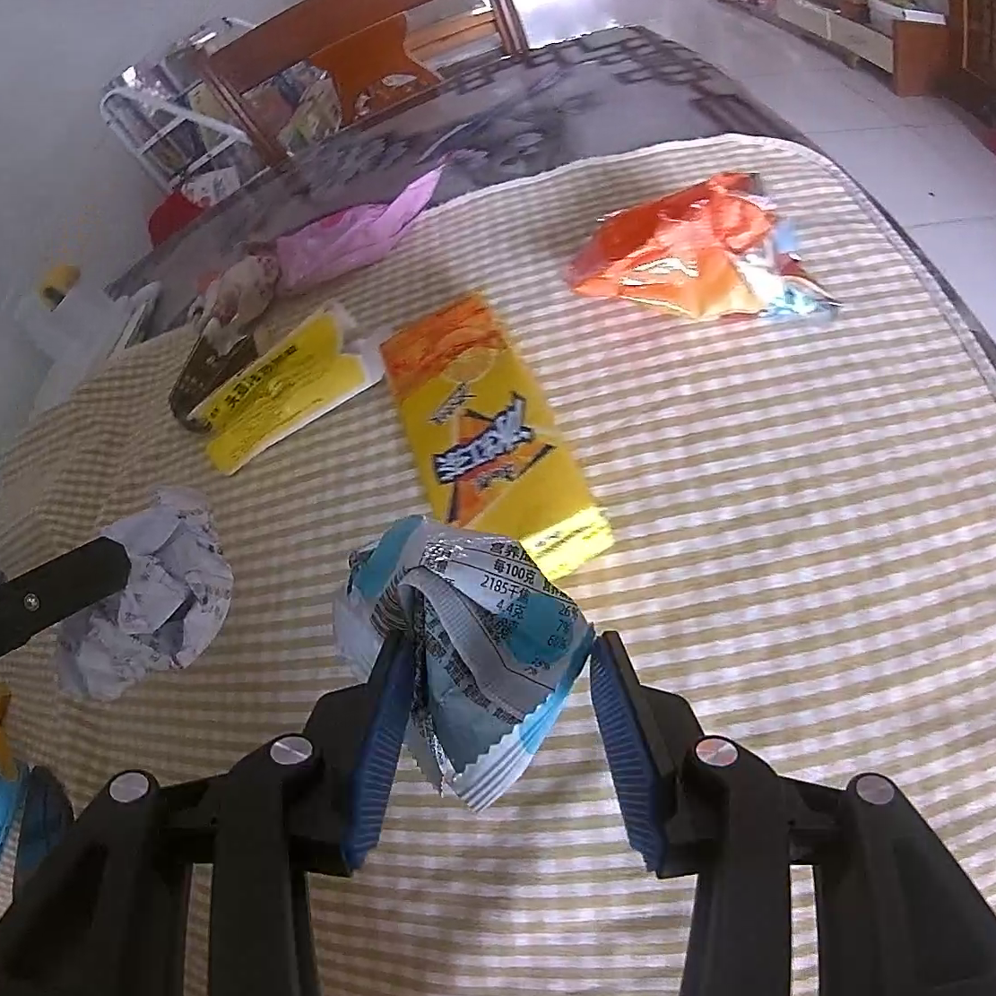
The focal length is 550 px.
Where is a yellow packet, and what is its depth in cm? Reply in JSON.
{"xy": [495, 461], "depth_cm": 20.1}
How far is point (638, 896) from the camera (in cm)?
14.9
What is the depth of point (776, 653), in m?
0.170
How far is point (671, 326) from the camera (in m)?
0.242
